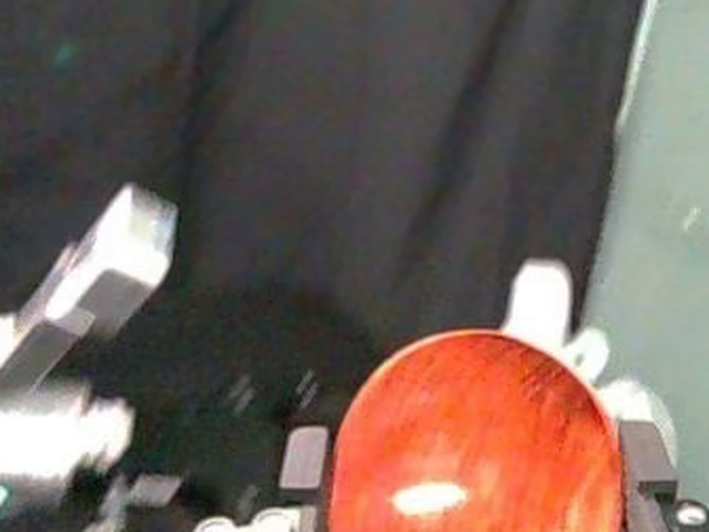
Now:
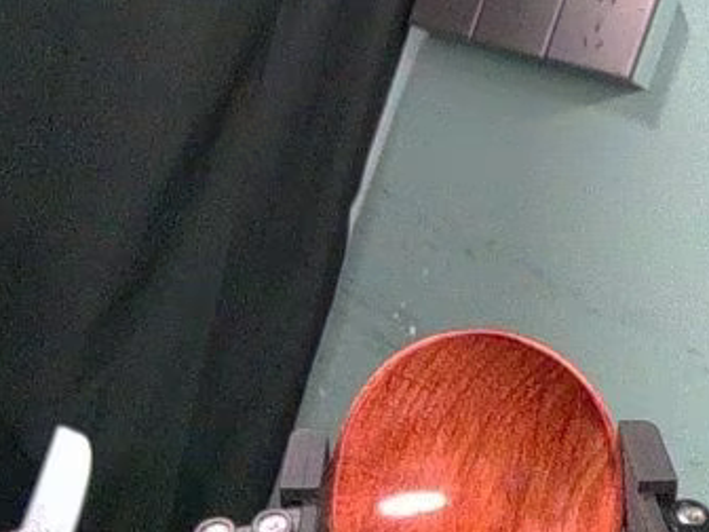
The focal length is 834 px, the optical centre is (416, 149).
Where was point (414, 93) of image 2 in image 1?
[668, 2]
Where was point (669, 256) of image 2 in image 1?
out of view
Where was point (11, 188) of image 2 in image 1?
[333, 126]
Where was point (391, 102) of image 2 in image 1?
[646, 12]
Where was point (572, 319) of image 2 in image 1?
out of view
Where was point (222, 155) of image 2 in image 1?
[499, 79]
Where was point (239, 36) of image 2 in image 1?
out of view
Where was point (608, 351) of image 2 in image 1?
out of view
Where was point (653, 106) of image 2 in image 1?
out of view
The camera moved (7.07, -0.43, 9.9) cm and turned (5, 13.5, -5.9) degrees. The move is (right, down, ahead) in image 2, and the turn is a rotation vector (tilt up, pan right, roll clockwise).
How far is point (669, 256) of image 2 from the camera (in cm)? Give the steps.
Match in image 1: out of view, so can't triangulate
Depth by eye ≈ 69.6 cm
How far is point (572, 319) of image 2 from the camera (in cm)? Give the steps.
Match in image 1: out of view, so can't triangulate
Depth by eye ≈ 74.2 cm
